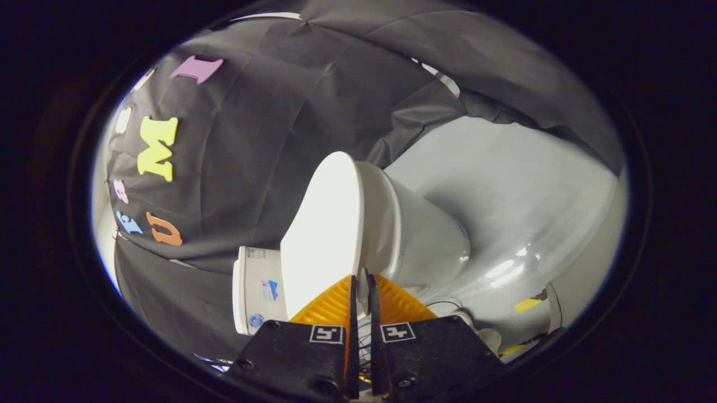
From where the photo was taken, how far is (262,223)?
3.564 ft

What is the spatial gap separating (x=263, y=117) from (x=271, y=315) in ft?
3.09

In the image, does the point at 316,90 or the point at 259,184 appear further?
the point at 259,184

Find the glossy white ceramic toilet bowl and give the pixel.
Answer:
(420, 240)

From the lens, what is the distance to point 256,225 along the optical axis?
1070mm

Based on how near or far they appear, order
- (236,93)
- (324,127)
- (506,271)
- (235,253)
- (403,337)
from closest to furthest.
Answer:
(403,337) < (506,271) < (236,93) < (324,127) < (235,253)

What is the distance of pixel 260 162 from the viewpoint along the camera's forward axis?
0.82m

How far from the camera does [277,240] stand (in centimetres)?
123.6

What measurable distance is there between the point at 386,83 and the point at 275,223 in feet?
3.85

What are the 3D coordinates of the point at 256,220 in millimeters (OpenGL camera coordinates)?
(-717, -121, -1049)

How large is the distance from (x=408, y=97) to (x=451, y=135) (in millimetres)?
296

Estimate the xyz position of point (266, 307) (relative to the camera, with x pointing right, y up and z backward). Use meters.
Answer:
(-0.291, -0.350, -0.393)

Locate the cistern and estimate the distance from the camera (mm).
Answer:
(257,288), 435 mm

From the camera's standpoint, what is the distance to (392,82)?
0.64m

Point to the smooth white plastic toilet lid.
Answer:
[325, 229]

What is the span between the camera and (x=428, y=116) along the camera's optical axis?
29.09 inches

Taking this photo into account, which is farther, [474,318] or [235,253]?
[235,253]

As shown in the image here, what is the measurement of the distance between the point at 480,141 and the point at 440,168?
228mm

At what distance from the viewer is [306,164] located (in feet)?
3.14

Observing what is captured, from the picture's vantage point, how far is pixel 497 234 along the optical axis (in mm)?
416
